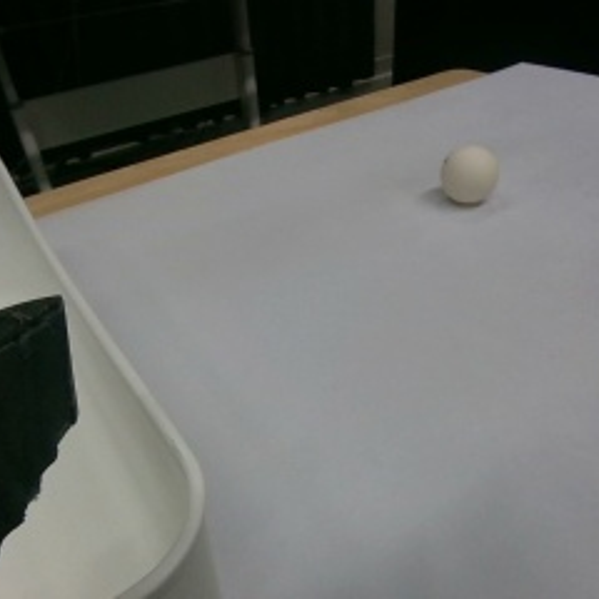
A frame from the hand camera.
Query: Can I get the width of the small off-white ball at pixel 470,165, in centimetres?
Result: 3.7cm
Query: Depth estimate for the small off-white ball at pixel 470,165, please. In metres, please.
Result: 0.371m
